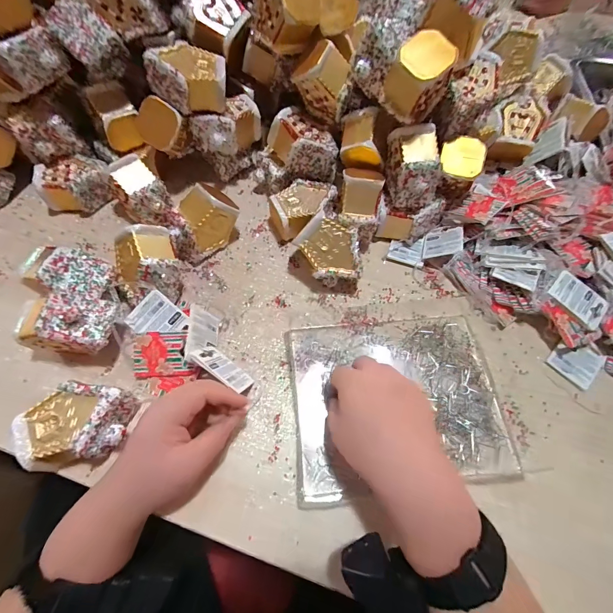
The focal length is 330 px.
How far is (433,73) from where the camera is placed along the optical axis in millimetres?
306

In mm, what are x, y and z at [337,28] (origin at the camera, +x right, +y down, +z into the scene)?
(34, -303, 362)

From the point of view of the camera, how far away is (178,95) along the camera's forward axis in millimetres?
369

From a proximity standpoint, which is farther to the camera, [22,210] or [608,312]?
[22,210]

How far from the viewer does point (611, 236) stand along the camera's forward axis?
387 millimetres

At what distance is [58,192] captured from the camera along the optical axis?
393 mm

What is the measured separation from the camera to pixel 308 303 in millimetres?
384

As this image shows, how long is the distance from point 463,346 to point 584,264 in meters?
0.178

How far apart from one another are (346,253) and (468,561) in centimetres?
27.2

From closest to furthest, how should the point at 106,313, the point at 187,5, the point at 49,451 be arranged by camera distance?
the point at 49,451
the point at 106,313
the point at 187,5

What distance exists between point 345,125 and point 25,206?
16.93 inches

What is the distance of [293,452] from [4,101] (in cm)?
51.5

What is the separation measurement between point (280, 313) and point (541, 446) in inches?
11.40

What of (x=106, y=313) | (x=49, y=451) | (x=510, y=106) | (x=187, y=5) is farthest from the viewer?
(x=510, y=106)

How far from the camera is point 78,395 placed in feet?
0.935

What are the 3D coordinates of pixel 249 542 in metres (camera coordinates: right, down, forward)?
(-0.048, 0.198, 0.278)

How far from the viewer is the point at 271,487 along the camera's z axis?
29.6 cm

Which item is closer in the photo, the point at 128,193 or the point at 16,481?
the point at 128,193

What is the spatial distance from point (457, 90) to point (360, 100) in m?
0.103

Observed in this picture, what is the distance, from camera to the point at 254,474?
0.301m

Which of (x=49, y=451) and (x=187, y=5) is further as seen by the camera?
(x=187, y=5)

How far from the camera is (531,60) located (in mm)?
384

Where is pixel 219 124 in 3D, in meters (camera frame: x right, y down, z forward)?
(-0.104, -0.218, 0.398)
